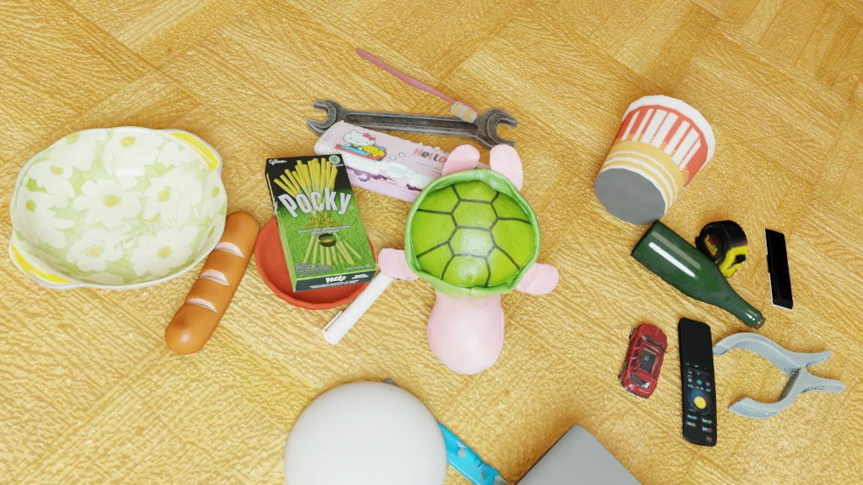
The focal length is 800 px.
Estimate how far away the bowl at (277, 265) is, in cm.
82.9
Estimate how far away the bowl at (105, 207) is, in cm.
78.1
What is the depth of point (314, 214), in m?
0.81
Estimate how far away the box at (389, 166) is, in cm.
90.4
